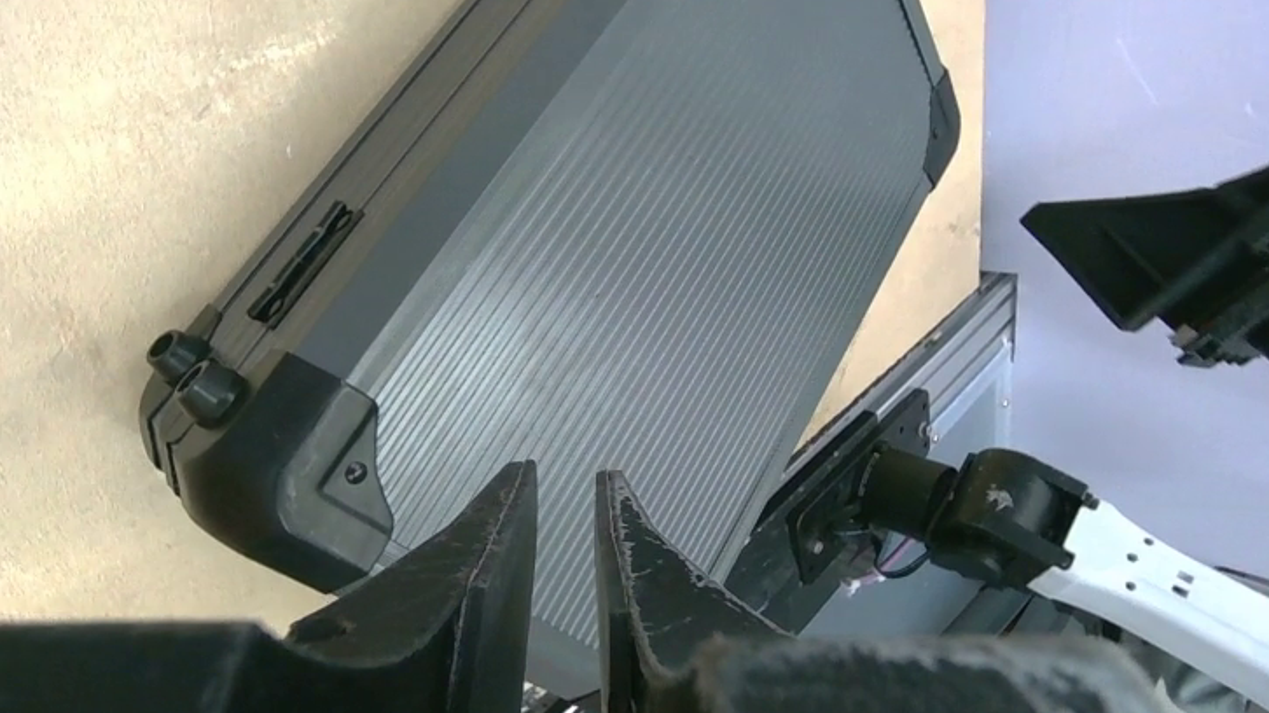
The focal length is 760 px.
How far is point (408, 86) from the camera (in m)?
0.265
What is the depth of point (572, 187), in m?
0.228
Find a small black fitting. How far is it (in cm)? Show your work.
Pixel: (210, 387)
Opposite edges: (189, 415), (231, 368)
Span in pixels = sqrt((231 - 189)^2 + (415 - 368)^2) = 63 px
Real span: about 1.5 cm
Depth = focal length * real span / span in pixels = 760 * 1.5 / 63 = 18.1 cm
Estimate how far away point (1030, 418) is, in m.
0.801
